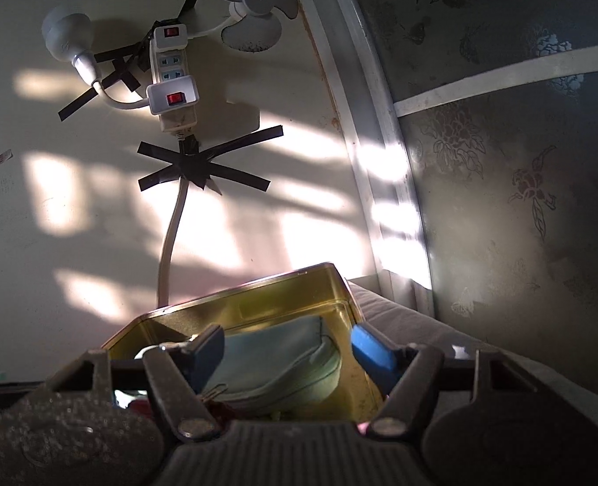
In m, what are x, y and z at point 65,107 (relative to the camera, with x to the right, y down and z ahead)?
(-0.360, -0.215, 0.380)

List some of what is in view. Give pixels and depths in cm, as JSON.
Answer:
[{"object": "pouch", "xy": [280, 369], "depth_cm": 23.5}, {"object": "taped power strip", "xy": [173, 80], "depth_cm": 37.5}, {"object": "patterned panel", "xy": [526, 172], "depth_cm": 28.6}]

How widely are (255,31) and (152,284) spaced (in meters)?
0.382

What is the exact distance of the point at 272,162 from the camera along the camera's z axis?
50.0cm

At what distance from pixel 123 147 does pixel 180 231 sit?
15.9 cm

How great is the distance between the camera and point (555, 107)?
0.222m

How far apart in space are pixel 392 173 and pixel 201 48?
0.370 metres

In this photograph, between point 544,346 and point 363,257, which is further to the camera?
point 363,257

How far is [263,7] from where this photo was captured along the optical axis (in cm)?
31.3

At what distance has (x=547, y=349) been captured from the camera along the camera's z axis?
1.010 ft

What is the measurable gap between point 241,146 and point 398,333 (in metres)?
0.347

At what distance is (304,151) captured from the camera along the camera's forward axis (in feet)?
1.688

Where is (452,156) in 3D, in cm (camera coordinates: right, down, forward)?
(20.3, -11.6, 39.0)

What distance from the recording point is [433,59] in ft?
1.136

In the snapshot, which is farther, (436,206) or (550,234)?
(436,206)

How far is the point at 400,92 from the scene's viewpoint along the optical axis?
435mm

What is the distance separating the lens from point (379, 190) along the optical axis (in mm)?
516

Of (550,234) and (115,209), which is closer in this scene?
(550,234)
